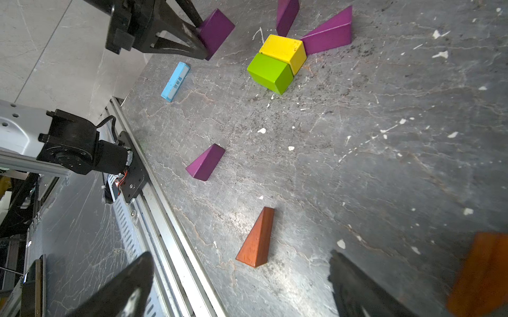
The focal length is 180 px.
The lateral offset of the brown block at (253, 254) from the gripper fingertips is 0.3 inches right.
The straight-line distance between the gripper tips and the yellow brick at (283, 49) is 9.8 inches.
Counting only the direction the gripper points, the brown block at (253, 254) is ahead of the jaw tips by 2.5 inches.
